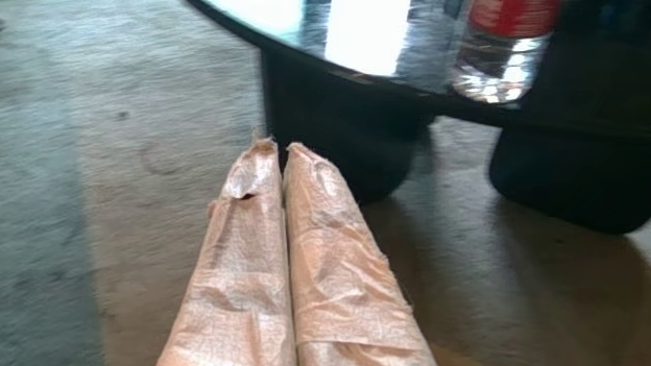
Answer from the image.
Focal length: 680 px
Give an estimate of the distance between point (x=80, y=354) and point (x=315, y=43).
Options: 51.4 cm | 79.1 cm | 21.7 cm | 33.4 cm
51.4 cm

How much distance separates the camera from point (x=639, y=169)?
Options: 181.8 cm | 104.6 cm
104.6 cm

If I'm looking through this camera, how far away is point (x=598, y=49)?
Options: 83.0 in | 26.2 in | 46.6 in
26.2 in

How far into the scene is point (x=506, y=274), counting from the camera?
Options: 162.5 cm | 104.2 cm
104.2 cm

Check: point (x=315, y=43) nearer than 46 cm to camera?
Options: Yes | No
No

